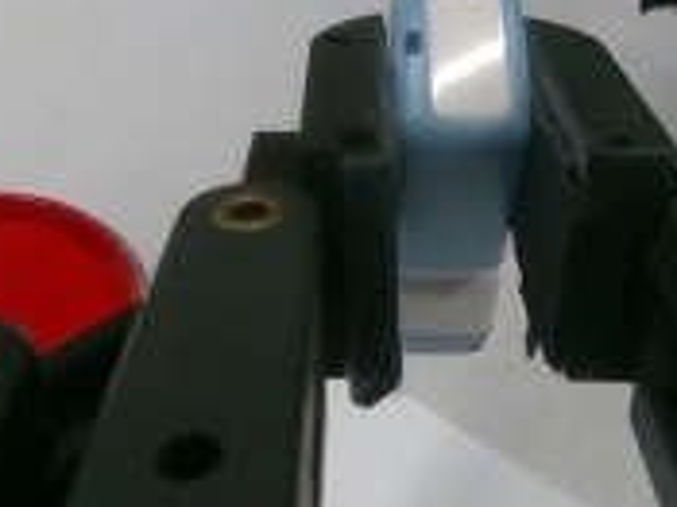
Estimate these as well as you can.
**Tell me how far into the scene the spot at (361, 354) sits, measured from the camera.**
Approximately 93 millimetres.

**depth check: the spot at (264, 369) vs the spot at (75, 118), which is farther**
My answer is the spot at (75, 118).

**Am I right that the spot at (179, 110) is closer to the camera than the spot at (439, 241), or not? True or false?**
false

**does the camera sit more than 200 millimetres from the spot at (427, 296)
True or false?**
false

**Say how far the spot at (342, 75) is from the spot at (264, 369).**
Around 48 millimetres.

